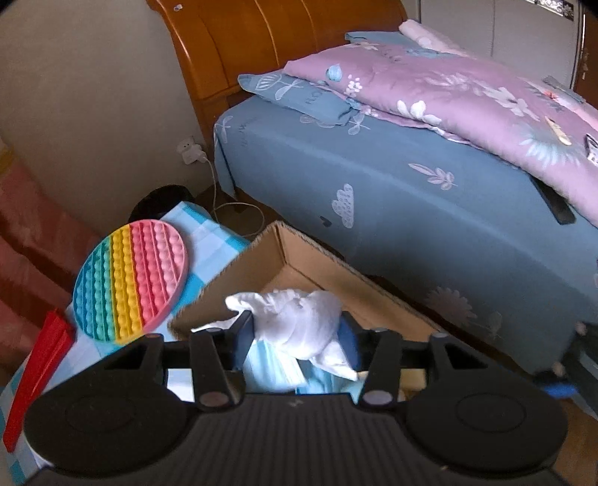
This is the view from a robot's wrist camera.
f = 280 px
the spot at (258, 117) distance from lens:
812mm
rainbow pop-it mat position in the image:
(131, 280)
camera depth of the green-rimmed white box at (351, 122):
No green-rimmed white box visible
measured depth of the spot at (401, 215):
583mm
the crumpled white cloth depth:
144mm
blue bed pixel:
(411, 187)
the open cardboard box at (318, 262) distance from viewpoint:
249mm
